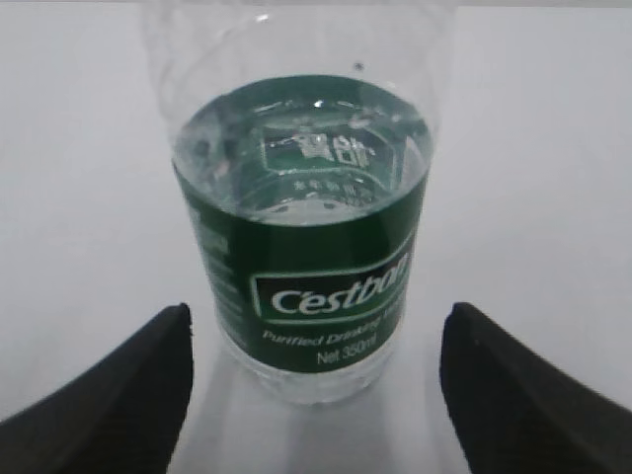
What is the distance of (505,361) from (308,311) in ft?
0.137

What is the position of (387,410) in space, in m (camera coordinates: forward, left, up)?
(0.145, -0.021, -0.057)

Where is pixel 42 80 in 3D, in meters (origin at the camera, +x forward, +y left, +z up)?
(0.299, 0.168, 0.084)

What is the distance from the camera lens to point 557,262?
18.6cm

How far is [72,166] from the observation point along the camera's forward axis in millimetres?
237

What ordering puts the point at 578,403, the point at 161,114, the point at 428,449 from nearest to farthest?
1. the point at 578,403
2. the point at 428,449
3. the point at 161,114

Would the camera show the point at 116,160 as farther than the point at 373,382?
Yes

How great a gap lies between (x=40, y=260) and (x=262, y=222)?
0.141 metres

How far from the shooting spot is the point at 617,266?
183 mm

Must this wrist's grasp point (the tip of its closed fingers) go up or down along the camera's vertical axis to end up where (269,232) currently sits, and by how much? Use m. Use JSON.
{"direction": "up", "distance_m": 0.023}

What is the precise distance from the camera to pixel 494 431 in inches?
3.56

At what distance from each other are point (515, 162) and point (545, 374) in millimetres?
167

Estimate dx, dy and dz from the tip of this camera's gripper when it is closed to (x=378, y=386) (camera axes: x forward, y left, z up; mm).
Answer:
(29, -20, -26)

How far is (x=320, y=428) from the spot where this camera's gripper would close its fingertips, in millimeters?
42

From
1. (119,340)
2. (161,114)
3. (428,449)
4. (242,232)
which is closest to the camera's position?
(242,232)

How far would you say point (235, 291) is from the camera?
4.42 inches

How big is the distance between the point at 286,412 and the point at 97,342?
70 millimetres

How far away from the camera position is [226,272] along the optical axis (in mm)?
109

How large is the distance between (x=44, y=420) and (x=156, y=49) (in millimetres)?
303

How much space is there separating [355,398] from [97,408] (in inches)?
3.50

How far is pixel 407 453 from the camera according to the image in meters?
0.136

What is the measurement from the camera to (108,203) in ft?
0.712

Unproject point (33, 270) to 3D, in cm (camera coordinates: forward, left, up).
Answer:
(18.9, 11.0, -2.0)

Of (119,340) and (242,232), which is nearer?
(242,232)

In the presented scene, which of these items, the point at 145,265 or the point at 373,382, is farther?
the point at 145,265

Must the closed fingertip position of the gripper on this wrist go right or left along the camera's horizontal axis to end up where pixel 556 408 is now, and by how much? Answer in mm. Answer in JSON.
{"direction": "right", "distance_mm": 37}

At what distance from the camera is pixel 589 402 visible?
75 millimetres
